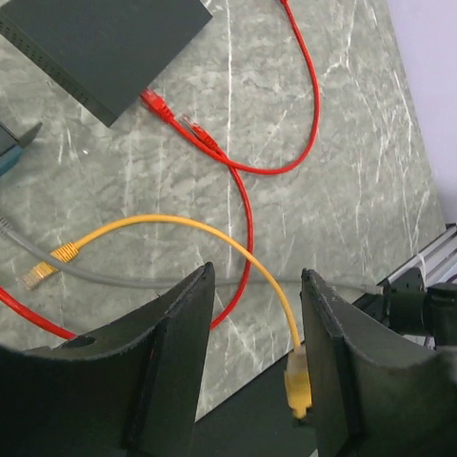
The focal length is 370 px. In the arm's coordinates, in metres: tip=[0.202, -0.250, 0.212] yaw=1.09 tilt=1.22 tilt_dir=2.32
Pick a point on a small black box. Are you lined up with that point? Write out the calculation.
Small black box: at (103, 49)
Spot straight below the gripper: (97, 289)
Error right in the image ≈ -0.025 m
Error up in the image ≈ 0.187 m
Image right, in the arm's axes = (cos(yaw), sin(yaw)) = (cos(1.09), sin(1.09)) = (0.462, 0.887)
Image up, in the arm's axes = (-sin(yaw), cos(yaw)) = (-0.887, 0.462)
Move = error right × image right + error up × image up = -0.025 × (0.462, 0.887) + 0.187 × (-0.887, 0.462) = (-0.177, 0.064) m
New position = tip + move = (0.202, -0.250) + (-0.177, 0.064) = (0.025, -0.186) m
Distance to move = √((-0.177)² + 0.064²) = 0.188 m
Lined up (within 0.02 m)? 0.188 ≥ 0.02, so no
